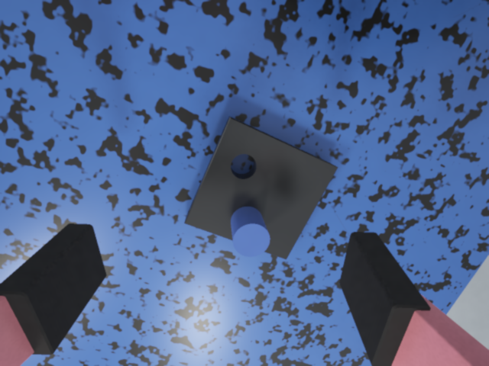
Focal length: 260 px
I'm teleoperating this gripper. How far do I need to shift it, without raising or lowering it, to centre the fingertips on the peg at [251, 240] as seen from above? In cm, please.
approximately 1.6 cm
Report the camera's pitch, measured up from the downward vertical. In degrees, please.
approximately 18°
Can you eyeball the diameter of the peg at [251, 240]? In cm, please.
approximately 1.8 cm
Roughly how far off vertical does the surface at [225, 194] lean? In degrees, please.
approximately 90°
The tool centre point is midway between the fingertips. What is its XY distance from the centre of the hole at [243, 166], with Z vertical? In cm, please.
approximately 2.7 cm
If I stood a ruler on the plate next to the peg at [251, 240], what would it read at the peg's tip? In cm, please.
approximately 2.1 cm
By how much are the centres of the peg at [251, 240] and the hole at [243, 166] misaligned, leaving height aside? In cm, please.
approximately 3.1 cm
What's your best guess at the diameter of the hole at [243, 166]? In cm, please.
approximately 1.3 cm
